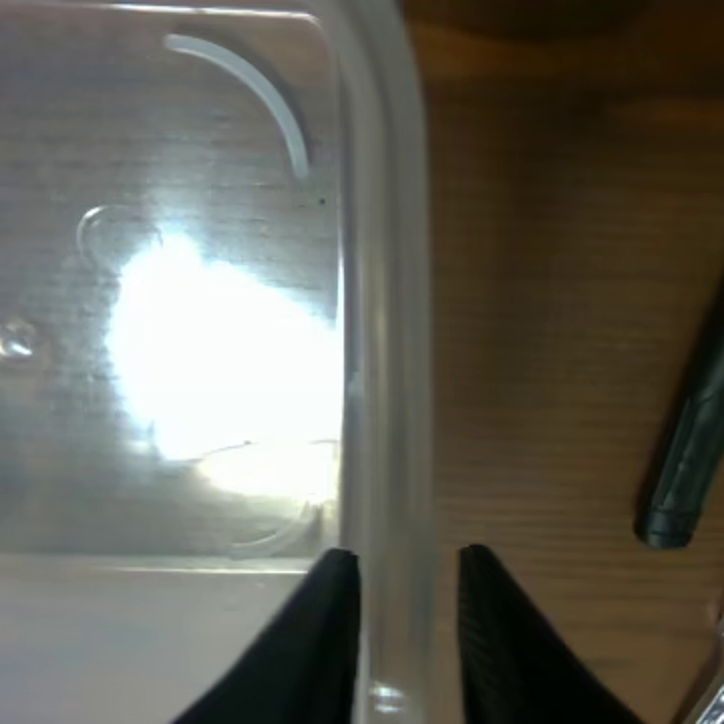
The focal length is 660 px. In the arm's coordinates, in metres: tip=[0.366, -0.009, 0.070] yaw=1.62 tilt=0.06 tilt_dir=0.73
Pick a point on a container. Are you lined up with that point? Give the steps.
Container: pixel (97, 294)
Going straight down, the gripper lands at: (388, 349)
Error right in the image ≈ -0.072 m
Error up in the image ≈ 0.015 m
Image right, in the arm's axes = (cos(yaw), sin(yaw)) = (cos(1.62), sin(1.62)) = (-0.049, 0.999)
Image up, in the arm's axes = (-sin(yaw), cos(yaw)) = (-0.999, -0.049)
Move = error right × image right + error up × image up = -0.072 × (-0.049, 0.999) + 0.015 × (-0.999, -0.049) = (-0.011, -0.073) m
Target = tip + move = (0.366, -0.009) + (-0.011, -0.073) = (0.355, -0.082) m
Length of the move = √((-0.011)² + (-0.073)²) = 0.074 m
Lined up (within 0.02 m)? 0.074 ≥ 0.02, so no
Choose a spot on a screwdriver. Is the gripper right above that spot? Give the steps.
Screwdriver: pixel (722, 365)
Going straight down, the gripper lands at: (388, 349)
Error right in the image ≈ 0.082 m
Error up in the image ≈ 0.000 m
Image right, in the arm's axes = (cos(yaw), sin(yaw)) = (cos(1.62), sin(1.62)) = (-0.049, 0.999)
Image up, in the arm's axes = (-sin(yaw), cos(yaw)) = (-0.999, -0.049)
Move = error right × image right + error up × image up = 0.082 × (-0.049, 0.999) + 0.000 × (-0.999, -0.049) = (-0.004, 0.082) m
Target = tip + move = (0.366, -0.009) + (-0.004, 0.082) = (0.362, 0.073) m
Length of the move = √((-0.004)² + 0.082²) = 0.082 m
Lined up (within 0.02 m)? 0.082 ≥ 0.02, so no
